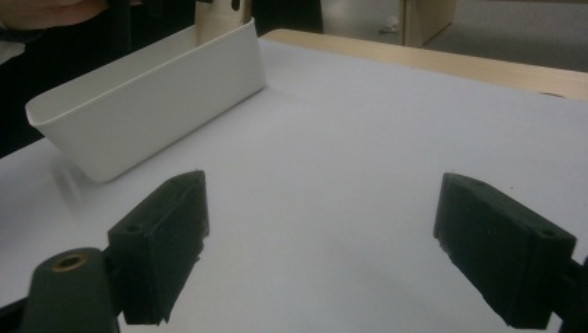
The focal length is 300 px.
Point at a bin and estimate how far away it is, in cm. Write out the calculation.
Location: (151, 89)
Edges: (57, 148), (255, 30)
Apparent size = √((255 - 57)² + (148 - 30)²) = 230 px
Actual size ≈ 26.3 cm
Depth = focal length × actual size / apparent size = 300 × 26.3 / 230 = 34.3 cm
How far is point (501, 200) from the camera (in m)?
0.078
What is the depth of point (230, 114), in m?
0.414
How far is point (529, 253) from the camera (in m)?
0.065
